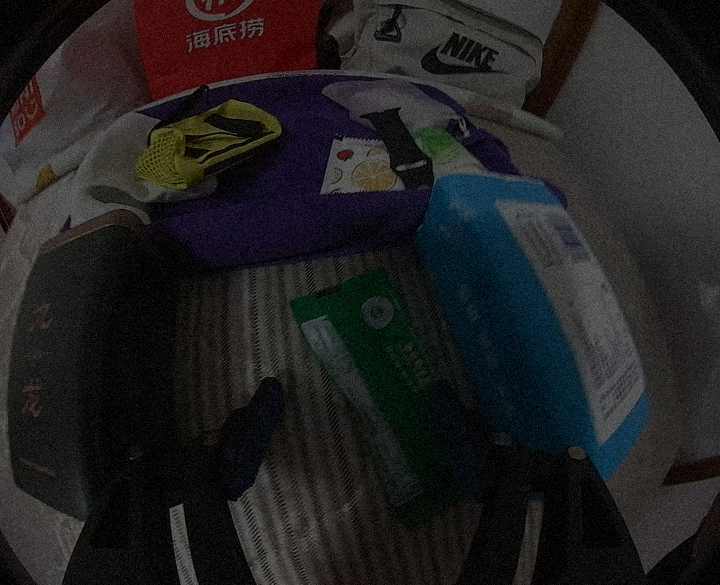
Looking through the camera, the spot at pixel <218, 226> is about 11.1 cm away.
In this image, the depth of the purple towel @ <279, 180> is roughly 16.7 cm.
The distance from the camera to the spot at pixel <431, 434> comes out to 11.6 cm.
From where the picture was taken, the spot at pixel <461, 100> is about 25.6 cm away.
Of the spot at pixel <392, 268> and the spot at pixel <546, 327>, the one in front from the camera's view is the spot at pixel <546, 327>.
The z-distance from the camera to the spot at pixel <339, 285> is 14.3 cm.
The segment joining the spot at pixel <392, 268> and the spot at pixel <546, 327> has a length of 9.2 cm.
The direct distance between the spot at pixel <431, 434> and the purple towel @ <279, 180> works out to 17.7 cm.
